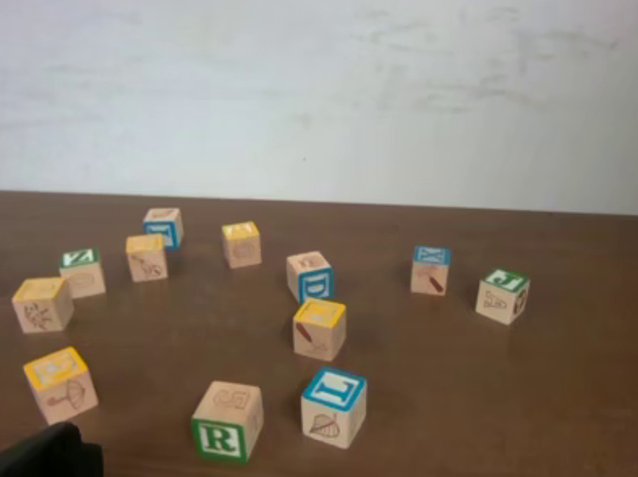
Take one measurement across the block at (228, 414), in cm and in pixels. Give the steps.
Physical span ≈ 4.3 cm
Opposite edges: (221, 460), (233, 383)
Span in pixels = √((233 − 221)² + (460 − 383)²) = 78 px
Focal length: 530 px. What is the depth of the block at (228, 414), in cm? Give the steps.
Depth = focal length × physical span / span in pixels = 530 × 4.3 / 78 = 29.2 cm
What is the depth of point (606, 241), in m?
0.556
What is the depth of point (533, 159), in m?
0.595
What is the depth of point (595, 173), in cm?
59.9
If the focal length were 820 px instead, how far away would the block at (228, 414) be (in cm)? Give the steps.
Depth = focal length × physical span / span in pixels = 820 × 4.3 / 78 = 45.2 cm
